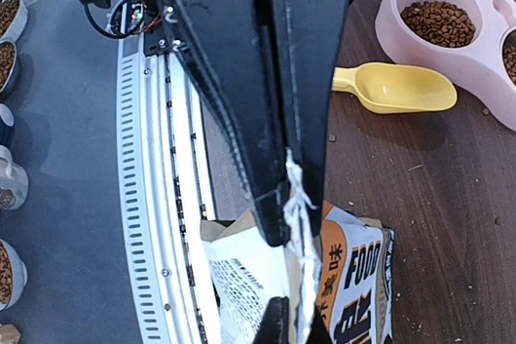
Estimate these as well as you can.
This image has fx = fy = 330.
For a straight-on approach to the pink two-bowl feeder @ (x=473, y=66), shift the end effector 227 mm right and 18 mm up.
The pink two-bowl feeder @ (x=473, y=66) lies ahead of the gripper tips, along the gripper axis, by 298 mm.
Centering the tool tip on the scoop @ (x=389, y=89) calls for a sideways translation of 115 mm right.
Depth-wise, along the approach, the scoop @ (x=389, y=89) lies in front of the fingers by 294 mm.
